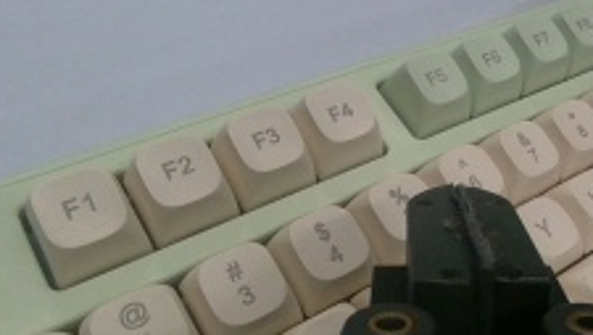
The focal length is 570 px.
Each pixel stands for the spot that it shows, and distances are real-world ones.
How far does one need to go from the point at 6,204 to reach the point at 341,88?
7.2 cm

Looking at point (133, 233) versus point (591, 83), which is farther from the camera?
point (591, 83)

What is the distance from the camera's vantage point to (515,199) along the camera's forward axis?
0.429 feet

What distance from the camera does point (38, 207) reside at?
0.110m

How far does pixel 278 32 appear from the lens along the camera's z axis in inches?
8.19

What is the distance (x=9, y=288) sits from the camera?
0.365ft

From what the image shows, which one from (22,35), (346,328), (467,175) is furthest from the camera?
(22,35)

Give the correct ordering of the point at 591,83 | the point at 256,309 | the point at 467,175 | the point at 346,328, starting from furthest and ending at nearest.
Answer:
the point at 591,83
the point at 467,175
the point at 256,309
the point at 346,328

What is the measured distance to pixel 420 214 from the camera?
0.092m

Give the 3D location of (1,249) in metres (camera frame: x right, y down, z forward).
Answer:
(-0.054, 0.016, 0.115)

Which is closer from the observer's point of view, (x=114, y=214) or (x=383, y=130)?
(x=114, y=214)

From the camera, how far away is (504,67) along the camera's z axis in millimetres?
147

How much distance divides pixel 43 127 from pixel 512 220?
13.6 cm

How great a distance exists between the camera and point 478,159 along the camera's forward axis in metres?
0.129

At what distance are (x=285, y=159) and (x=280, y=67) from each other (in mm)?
81

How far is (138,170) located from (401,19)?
5.40 inches

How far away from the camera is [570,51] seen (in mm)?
159

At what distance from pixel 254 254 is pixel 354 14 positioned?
5.30 inches

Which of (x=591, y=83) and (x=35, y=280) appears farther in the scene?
(x=591, y=83)

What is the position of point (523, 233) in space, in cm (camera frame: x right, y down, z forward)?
(3.5, 1.0, 8.3)

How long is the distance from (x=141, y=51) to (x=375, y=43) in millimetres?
78

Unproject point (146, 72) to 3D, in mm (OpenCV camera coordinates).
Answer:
(-45, -29, 191)

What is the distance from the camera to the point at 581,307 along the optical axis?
0.069m
